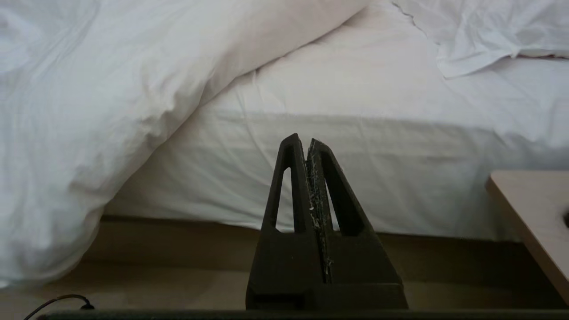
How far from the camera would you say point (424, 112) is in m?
0.411

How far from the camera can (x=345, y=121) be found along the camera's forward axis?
42.2cm

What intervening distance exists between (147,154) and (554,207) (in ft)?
1.720

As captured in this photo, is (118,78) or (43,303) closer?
(118,78)

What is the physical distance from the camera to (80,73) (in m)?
0.396

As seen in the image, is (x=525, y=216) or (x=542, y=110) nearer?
(x=525, y=216)

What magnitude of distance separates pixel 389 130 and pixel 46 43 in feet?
1.894

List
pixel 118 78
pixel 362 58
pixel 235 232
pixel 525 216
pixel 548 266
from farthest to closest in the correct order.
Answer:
1. pixel 235 232
2. pixel 362 58
3. pixel 118 78
4. pixel 525 216
5. pixel 548 266

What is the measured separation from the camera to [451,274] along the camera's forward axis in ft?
2.458

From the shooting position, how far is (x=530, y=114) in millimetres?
407

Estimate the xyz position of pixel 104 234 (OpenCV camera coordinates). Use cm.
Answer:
(-49.1, 19.6, 77.6)

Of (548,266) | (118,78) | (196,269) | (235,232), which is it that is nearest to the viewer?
(548,266)

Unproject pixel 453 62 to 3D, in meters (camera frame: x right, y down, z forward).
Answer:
(0.267, -0.159, 0.461)

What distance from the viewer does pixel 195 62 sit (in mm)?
415

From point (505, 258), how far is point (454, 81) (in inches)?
20.00

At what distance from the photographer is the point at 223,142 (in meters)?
0.461

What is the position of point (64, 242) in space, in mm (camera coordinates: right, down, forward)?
(-291, 105, 375)

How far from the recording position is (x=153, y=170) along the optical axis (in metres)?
0.500

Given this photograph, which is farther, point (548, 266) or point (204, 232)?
point (204, 232)

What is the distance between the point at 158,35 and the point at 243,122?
0.180 metres

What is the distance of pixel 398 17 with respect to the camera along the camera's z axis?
2.482ft

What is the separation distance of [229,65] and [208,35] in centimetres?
5.3

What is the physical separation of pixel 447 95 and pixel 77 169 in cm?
51.7
